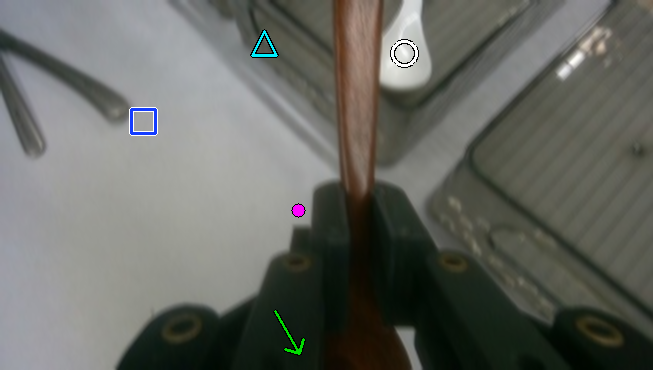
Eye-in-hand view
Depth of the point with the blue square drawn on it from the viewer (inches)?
Estimated at 9.2 inches.
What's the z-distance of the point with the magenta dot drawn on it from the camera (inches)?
Maybe 8.3 inches.
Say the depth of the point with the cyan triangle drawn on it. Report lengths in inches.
The depth is 8.6 inches.
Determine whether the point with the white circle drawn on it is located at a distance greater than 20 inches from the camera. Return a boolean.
false
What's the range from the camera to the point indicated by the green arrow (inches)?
Maybe 1.8 inches.
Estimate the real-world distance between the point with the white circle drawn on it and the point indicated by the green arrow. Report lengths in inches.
8.6 inches or so.
